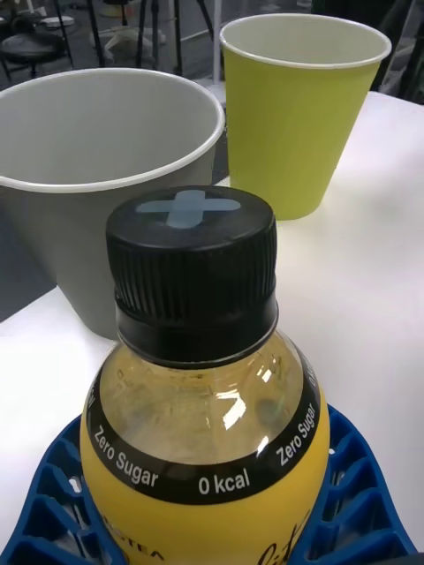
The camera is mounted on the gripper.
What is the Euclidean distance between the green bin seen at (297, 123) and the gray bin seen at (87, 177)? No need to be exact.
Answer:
258 mm
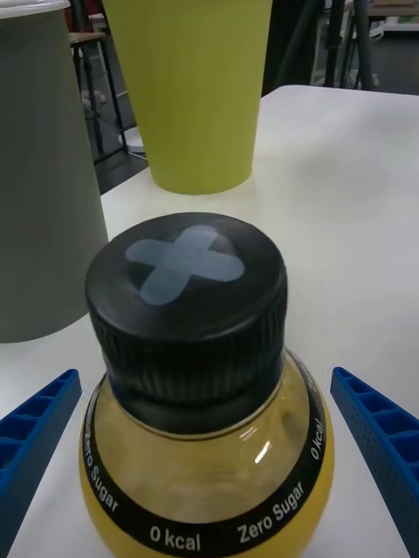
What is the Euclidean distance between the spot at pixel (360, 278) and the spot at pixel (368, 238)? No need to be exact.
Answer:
74 mm
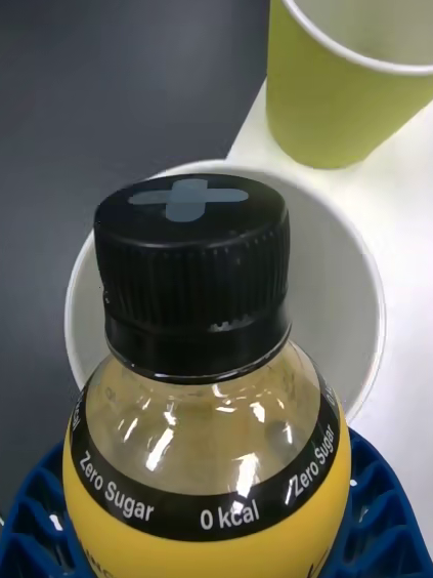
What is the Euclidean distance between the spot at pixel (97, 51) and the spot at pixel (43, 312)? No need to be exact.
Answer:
366 mm
